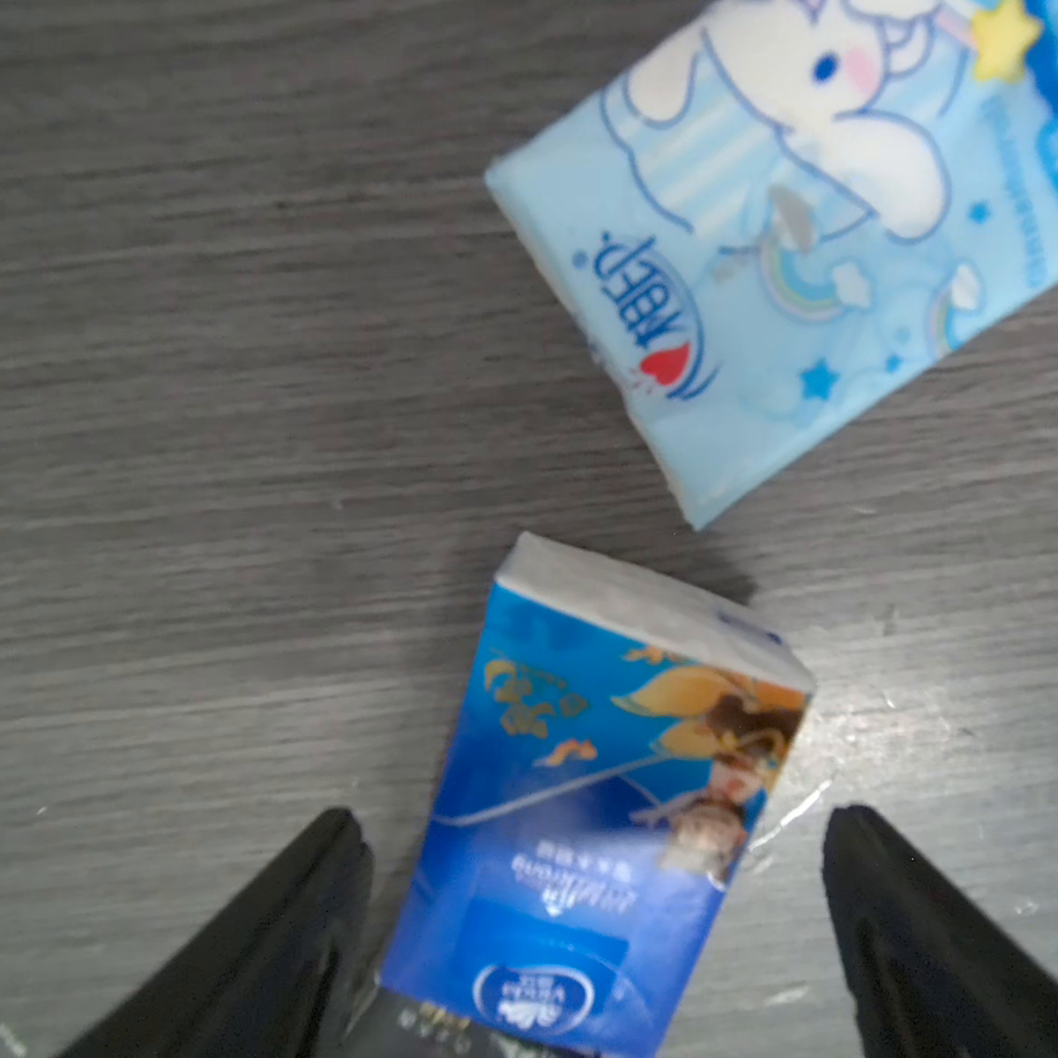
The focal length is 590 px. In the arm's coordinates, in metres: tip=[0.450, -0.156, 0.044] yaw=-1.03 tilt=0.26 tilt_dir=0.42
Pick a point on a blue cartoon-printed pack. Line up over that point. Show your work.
Blue cartoon-printed pack: at (843, 174)
Going straight down, the gripper lands at: (582, 846)
Gap right in the picture ~ 0.030 m
Gap up in the picture ~ 0.091 m
Picture right, in the arm's axes = (cos(yaw), sin(yaw)) = (cos(-1.03), sin(-1.03)) = (0.515, -0.857)
Picture up, in the arm's axes = (-sin(yaw), cos(yaw)) = (0.857, 0.515)
Move = gap right * picture right + gap up * picture up = 0.030 * (0.515, -0.857) + 0.091 * (0.857, 0.515) = (0.093, 0.021) m
Target = tip + move = (0.450, -0.156) + (0.093, 0.021) = (0.543, -0.135) m
Distance to move = sqrt(0.093**2 + 0.021**2) = 0.095 m
Lined up before the move (within 0.02 m)? 0.095 >= 0.02, so no
